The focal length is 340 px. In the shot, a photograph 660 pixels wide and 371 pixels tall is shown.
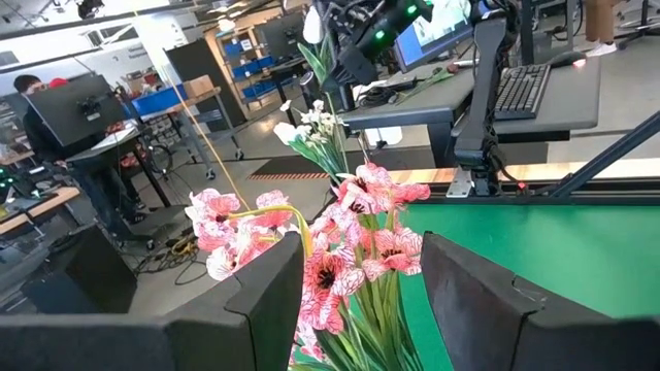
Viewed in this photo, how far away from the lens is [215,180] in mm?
4086

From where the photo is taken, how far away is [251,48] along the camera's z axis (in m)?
5.325

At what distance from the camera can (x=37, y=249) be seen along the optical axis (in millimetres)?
2315

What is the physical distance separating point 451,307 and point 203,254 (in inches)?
113.72

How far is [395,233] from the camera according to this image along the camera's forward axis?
180mm

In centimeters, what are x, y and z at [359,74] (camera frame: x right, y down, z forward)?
(4.0, -17.2, 50.4)

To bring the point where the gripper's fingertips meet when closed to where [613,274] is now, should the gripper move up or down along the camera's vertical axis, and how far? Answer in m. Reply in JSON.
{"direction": "down", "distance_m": 0.112}

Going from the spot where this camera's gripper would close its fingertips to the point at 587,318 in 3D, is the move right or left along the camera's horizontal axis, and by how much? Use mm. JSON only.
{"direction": "right", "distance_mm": 33}

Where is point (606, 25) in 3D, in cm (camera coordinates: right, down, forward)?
(304.9, -182.1, 368.2)

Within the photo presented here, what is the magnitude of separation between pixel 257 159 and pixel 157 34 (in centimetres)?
282.8

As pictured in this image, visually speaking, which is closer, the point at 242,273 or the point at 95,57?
the point at 242,273

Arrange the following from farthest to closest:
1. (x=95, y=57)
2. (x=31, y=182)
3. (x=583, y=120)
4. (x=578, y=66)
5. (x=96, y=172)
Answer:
(x=95, y=57)
(x=96, y=172)
(x=31, y=182)
(x=578, y=66)
(x=583, y=120)

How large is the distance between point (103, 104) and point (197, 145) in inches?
63.26

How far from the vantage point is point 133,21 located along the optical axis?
4962 millimetres

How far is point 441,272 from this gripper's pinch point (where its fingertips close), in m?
0.029

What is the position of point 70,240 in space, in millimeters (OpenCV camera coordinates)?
(-1806, 358, 2274)

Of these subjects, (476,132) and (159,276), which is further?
(159,276)

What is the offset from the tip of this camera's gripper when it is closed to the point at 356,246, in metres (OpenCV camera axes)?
(0.002, 0.011, 0.066)

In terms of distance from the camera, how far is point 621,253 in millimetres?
531

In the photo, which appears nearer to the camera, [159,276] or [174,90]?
[159,276]

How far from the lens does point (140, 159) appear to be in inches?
130.11

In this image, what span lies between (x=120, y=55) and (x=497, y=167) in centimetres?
575.6

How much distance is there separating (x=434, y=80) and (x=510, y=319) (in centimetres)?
131.5

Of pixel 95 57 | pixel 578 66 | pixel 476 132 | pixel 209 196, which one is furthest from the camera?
pixel 95 57

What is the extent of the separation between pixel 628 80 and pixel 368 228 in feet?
13.177

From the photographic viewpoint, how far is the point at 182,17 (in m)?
5.321

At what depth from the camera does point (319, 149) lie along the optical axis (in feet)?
2.127
